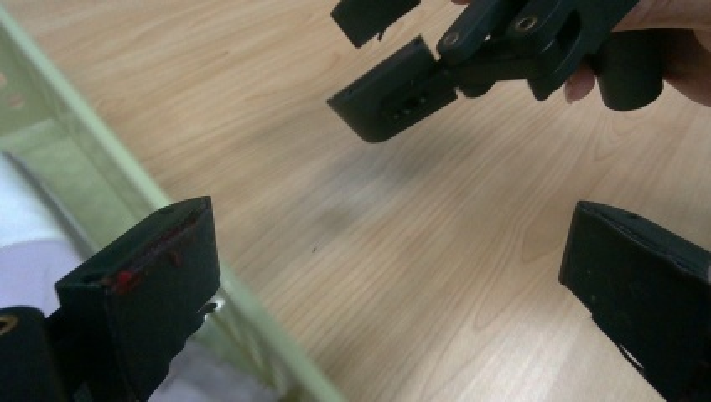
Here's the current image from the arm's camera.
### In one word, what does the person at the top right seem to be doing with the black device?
Holding

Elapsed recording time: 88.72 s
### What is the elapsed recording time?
88.72 seconds

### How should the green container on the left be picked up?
Grip it by its rim and keep it level so the things inside don't spill.

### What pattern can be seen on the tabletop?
It has a light brown wood grain with fine streaks.

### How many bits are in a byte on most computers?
Eight bits

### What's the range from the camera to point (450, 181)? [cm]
26.0 cm

